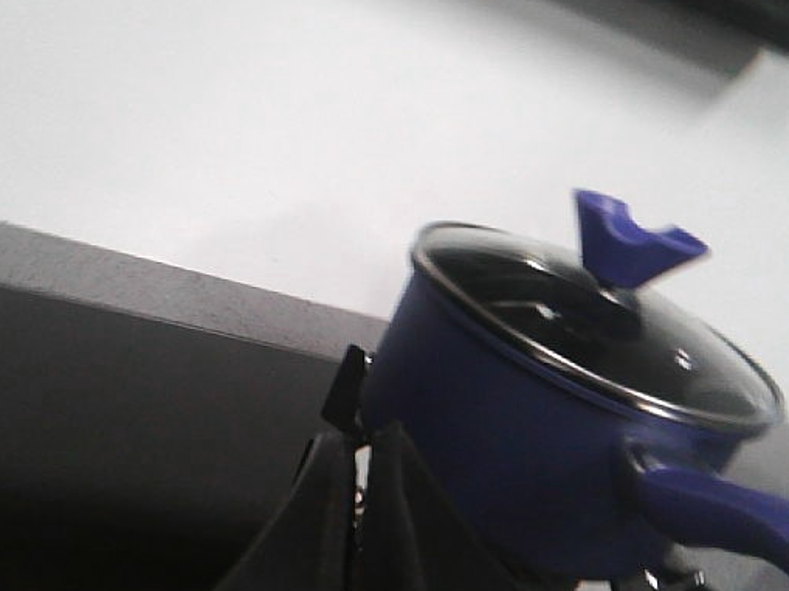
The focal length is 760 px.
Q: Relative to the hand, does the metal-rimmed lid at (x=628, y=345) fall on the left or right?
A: right
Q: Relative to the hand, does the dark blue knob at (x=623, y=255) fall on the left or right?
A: right
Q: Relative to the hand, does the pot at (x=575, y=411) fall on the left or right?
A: right
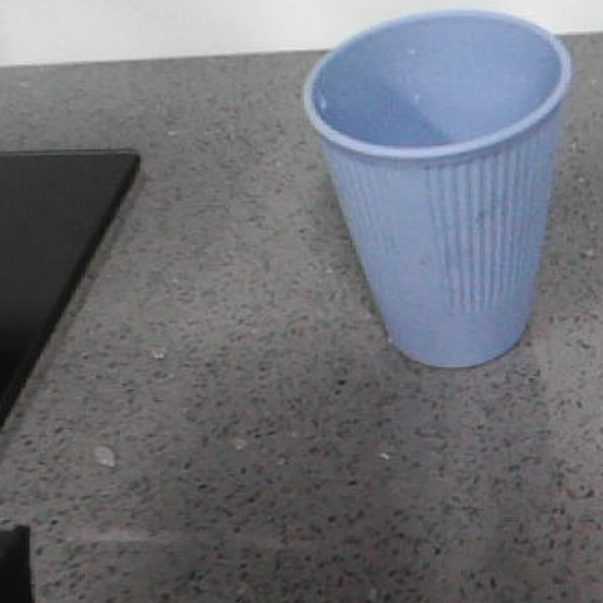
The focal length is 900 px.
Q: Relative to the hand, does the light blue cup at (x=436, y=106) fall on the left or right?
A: right
